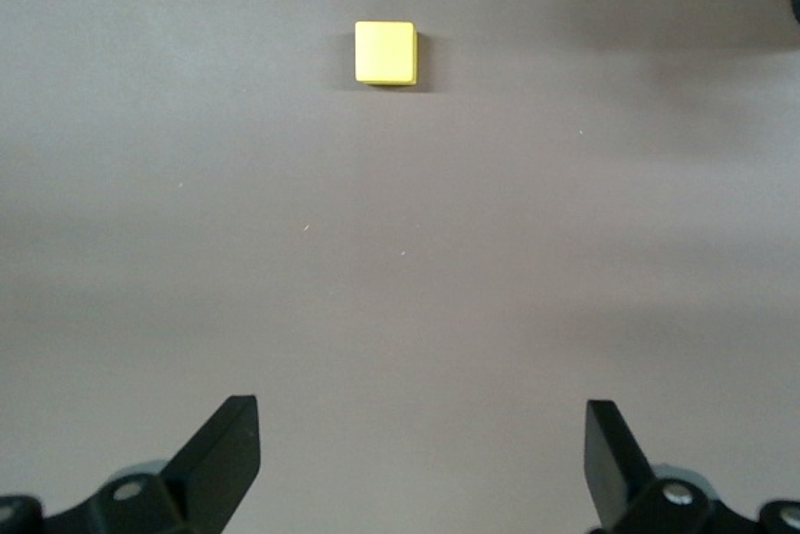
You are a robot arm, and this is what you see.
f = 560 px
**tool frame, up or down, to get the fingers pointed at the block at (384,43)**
Up.

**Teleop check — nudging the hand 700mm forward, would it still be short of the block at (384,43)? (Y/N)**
N.

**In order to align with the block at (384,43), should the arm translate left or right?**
Left.

